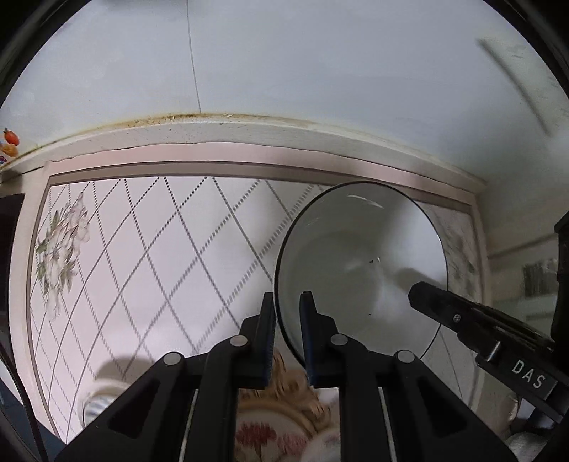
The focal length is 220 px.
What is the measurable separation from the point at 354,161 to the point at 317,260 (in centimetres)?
22.8

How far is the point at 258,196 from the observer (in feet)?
0.90

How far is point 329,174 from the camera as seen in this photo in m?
0.30

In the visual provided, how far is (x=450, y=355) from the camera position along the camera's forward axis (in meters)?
0.26

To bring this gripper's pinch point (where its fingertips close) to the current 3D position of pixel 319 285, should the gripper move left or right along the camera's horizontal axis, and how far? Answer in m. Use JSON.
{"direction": "right", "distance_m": 0.024}

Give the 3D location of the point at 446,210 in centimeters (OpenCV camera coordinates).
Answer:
(30.5, -5.8, 33.0)

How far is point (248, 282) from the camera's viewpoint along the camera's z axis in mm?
248

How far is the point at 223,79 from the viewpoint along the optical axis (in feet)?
0.63

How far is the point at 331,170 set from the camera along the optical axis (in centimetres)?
30.1

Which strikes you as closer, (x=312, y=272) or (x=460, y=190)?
(x=312, y=272)

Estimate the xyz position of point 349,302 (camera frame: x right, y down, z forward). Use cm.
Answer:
(4.7, 4.4, 15.1)

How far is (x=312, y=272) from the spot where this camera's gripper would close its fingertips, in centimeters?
3.0

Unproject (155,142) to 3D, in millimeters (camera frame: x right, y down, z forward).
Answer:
(-199, -150, 265)

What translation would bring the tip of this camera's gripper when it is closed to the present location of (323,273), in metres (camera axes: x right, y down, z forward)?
(0.026, -0.012, 0.021)

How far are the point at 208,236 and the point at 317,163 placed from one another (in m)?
0.18

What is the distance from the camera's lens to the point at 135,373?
19.3 centimetres

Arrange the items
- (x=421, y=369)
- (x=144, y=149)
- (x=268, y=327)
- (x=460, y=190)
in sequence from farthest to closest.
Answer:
(x=460, y=190), (x=144, y=149), (x=268, y=327), (x=421, y=369)

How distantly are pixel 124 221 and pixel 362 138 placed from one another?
1.169 ft

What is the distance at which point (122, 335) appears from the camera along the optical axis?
203 mm

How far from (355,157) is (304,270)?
9.60 inches

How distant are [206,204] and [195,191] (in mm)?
26

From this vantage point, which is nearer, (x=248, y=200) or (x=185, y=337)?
(x=185, y=337)

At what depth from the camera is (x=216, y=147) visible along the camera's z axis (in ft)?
0.92

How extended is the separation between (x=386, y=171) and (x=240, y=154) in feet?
0.76

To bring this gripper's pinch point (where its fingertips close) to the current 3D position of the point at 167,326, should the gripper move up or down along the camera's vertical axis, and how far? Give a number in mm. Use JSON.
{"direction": "down", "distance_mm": 66}

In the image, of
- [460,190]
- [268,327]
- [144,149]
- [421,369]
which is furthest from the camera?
[460,190]

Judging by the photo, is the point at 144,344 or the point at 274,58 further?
the point at 144,344
